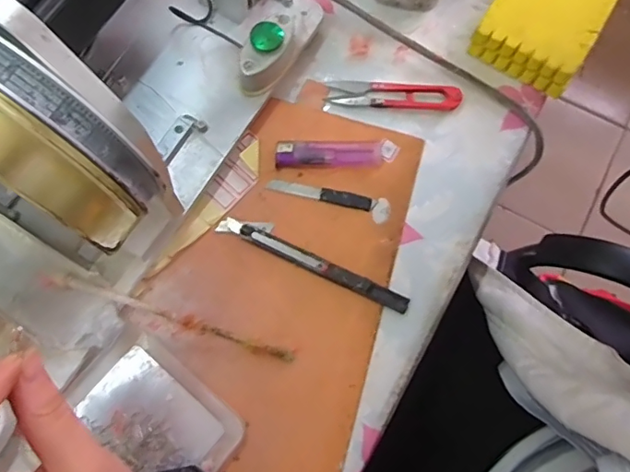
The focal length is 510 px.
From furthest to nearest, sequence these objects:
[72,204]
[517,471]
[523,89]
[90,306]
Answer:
[523,89] > [517,471] > [90,306] > [72,204]

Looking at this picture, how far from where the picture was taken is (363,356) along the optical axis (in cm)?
35.0

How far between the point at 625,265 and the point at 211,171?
1.257 feet

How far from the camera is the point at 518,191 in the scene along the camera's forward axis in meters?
1.133

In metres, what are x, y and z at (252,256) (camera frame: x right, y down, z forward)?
(-0.045, 0.015, 0.361)

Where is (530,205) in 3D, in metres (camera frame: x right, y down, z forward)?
(0.462, -0.066, 1.128)

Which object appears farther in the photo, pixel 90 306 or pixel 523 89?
pixel 523 89

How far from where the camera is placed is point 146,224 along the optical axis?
0.314m

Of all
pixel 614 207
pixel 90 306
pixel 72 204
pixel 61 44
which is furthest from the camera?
pixel 614 207

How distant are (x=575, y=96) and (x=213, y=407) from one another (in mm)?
1279

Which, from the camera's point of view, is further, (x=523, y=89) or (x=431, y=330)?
(x=523, y=89)

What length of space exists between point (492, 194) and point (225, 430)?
0.254 m

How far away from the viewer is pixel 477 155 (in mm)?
395

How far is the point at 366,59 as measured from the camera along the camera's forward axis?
41.4cm

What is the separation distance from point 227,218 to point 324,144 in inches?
3.55

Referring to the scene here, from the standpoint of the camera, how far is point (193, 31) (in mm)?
390

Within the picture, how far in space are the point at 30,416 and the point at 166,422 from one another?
0.142m

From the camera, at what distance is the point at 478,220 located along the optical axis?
1.262 feet

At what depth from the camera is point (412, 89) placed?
0.403 meters

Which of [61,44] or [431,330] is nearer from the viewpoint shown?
[61,44]

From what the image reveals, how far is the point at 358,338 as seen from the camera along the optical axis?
0.352m

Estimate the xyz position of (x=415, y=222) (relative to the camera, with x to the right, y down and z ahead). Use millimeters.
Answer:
(73, -10, 379)

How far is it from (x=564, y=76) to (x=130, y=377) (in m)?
0.380
